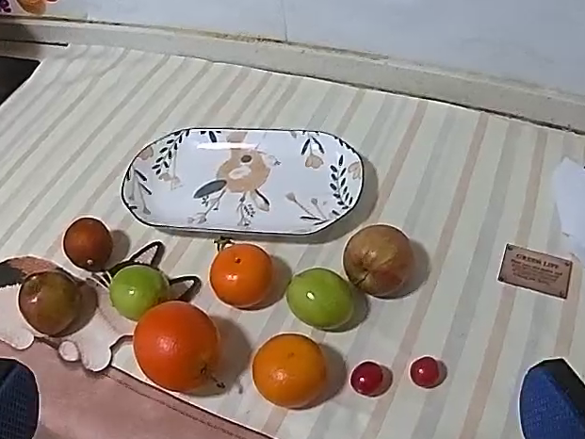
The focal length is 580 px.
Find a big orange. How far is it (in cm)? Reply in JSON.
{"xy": [178, 344], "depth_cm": 46.8}
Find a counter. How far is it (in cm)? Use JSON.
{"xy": [472, 159], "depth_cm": 65.2}
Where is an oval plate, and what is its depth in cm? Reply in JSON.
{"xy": [249, 179], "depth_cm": 66.5}
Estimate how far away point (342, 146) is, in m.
0.650
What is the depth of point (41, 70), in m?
0.911
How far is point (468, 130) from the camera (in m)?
0.685
